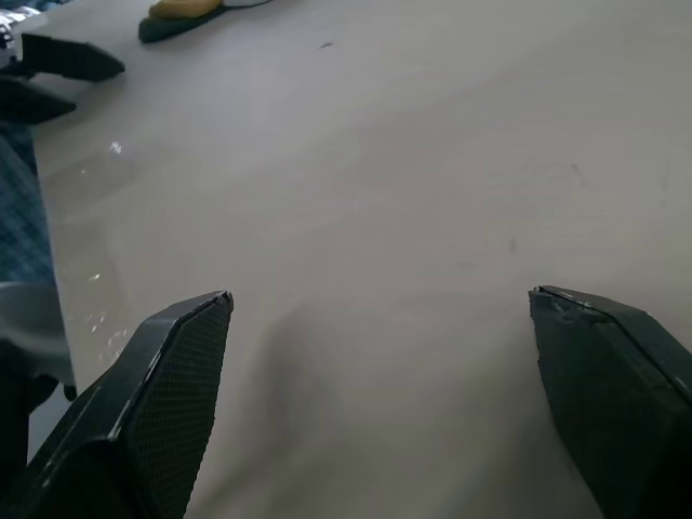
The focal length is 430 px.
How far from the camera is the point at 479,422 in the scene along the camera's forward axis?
90 mm

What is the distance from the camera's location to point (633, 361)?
64 millimetres

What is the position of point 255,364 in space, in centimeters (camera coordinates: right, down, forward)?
(-2.3, 2.9, 11.5)

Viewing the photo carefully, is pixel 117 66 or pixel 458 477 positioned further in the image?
pixel 117 66

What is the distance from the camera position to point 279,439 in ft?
0.324

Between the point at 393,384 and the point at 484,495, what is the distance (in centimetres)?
3.0

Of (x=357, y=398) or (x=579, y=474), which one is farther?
(x=357, y=398)

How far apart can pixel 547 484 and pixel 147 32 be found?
1.392 ft

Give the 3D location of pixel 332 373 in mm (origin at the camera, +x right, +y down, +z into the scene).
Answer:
(-2, 29, 107)

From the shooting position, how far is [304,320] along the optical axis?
12.1cm

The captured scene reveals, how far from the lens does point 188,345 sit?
7.5 centimetres

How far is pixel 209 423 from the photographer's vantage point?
8.1cm

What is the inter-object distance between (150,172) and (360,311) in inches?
5.91

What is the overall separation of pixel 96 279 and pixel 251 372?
87 mm

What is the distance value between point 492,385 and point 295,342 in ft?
0.170

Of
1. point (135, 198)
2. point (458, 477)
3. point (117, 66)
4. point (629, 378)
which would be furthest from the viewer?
point (117, 66)

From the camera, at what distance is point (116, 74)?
32.6 centimetres

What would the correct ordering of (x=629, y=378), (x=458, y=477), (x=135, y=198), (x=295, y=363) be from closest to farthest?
(x=629, y=378)
(x=458, y=477)
(x=295, y=363)
(x=135, y=198)

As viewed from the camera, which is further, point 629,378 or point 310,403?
point 310,403

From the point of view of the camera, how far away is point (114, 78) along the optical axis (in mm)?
329

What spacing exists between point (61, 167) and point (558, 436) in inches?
11.13

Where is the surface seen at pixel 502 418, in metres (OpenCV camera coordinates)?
(0.034, 0.034, 0.089)

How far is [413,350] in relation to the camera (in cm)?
10.5
